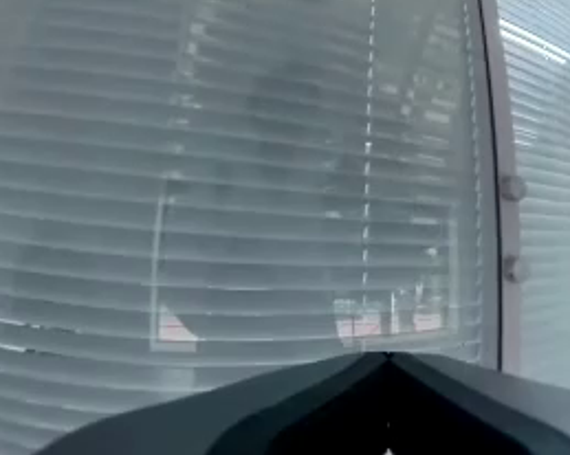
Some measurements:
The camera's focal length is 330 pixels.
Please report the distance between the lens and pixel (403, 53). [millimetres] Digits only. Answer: 352
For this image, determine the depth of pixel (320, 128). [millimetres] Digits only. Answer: 330
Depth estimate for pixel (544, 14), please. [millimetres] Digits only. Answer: 412
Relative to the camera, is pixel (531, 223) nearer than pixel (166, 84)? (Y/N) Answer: N
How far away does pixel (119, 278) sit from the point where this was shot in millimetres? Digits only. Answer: 295
